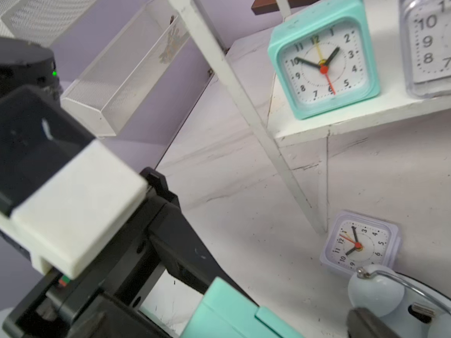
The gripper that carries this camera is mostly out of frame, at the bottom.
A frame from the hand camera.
Relative to my fingers, the mint-green square clock at (320, 50) is on my right.
The distance between the lens and the mint-green square clock at (320, 50) is 6.5 in.
